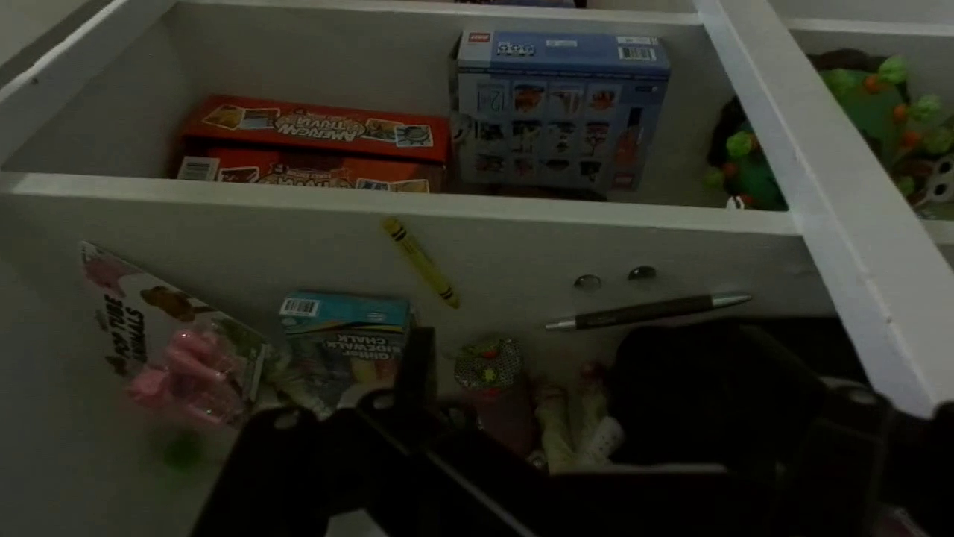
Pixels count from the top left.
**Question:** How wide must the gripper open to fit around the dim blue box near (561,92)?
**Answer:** 189 millimetres

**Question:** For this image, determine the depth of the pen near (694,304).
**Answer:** 360 millimetres

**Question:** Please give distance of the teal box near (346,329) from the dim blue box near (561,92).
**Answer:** 291 millimetres

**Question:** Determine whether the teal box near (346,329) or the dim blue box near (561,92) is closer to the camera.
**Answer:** the teal box

